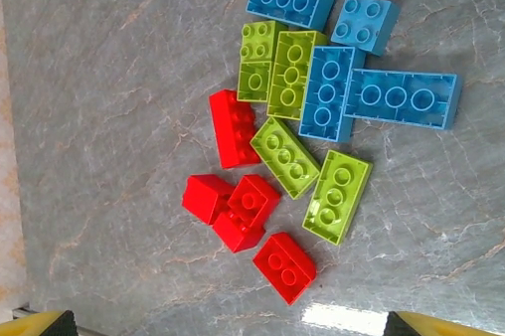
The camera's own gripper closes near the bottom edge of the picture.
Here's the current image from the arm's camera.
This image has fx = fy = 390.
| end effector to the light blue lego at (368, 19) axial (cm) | 21 |
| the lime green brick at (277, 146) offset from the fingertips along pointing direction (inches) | 9 |
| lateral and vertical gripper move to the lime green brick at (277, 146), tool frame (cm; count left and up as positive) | -4, -4 |
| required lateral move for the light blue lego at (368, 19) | right |
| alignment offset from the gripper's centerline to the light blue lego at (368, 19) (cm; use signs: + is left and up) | -9, 6 |
